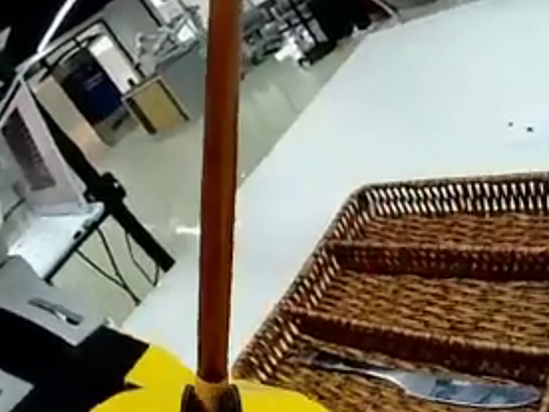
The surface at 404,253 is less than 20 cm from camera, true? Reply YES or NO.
NO
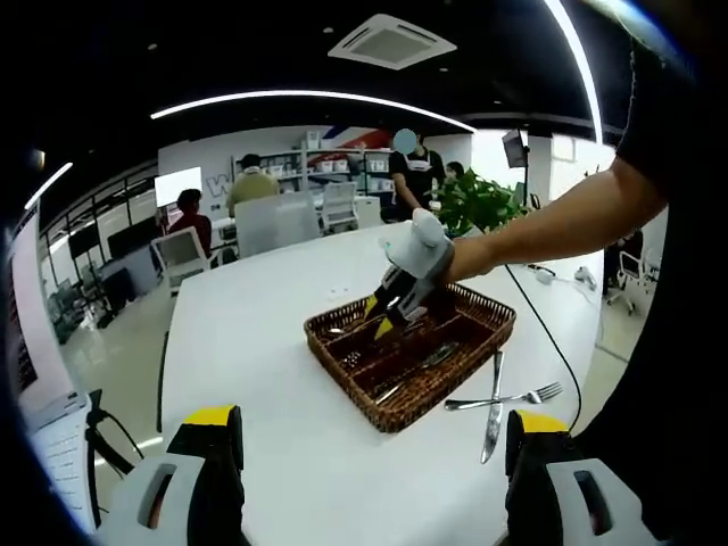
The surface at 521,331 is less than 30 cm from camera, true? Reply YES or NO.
NO
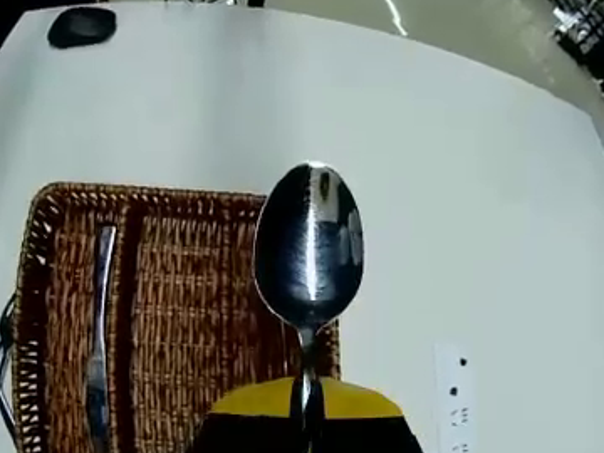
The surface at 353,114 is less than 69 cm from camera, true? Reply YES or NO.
YES
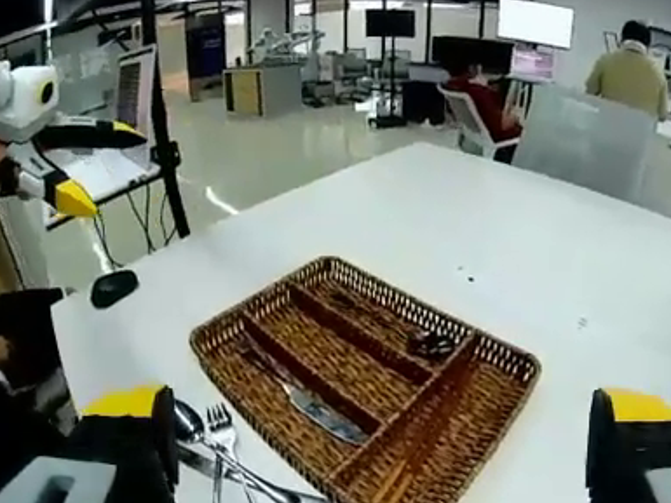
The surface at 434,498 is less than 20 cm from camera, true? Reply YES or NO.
NO
